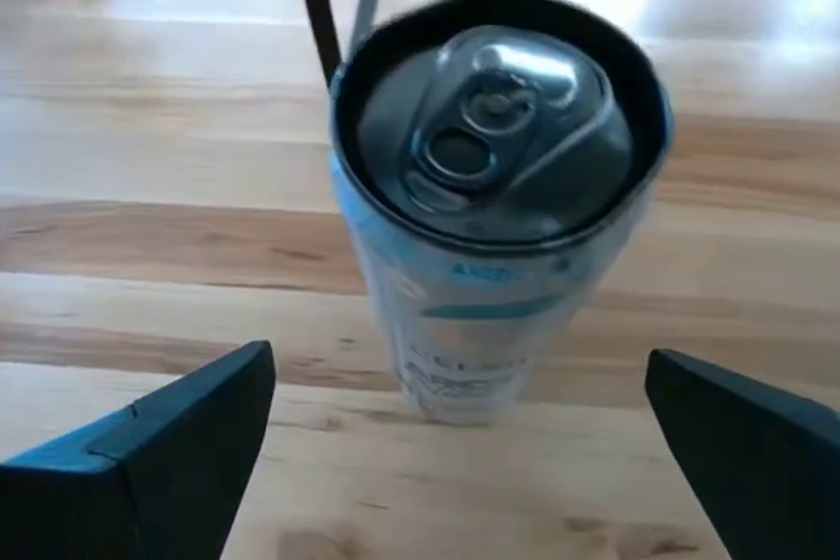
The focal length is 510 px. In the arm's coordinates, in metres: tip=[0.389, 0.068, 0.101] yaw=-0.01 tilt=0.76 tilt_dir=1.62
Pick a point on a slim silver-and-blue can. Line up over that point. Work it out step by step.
Slim silver-and-blue can: pixel (492, 204)
Where the gripper would land: (474, 364)
Gap right in the picture ≈ 0.002 m
Gap up in the picture ≈ 0.015 m
Picture right, in the arm's axes = (cos(yaw), sin(yaw)) = (cos(-0.01), sin(-0.01)) = (1.000, -0.010)
Picture up, in the arm's axes = (-sin(yaw), cos(yaw)) = (0.010, 1.000)
Move = gap right × picture right + gap up × picture up = 0.002 × (1.000, -0.010) + 0.015 × (0.010, 1.000) = (0.002, 0.015) m
New position = tip + move = (0.389, 0.068) + (0.002, 0.015) = (0.391, 0.083) m
Length of the move = √(0.002² + 0.015²) = 0.015 m
Lined up already (within 0.02 m)? 0.015 < 0.02, so yes
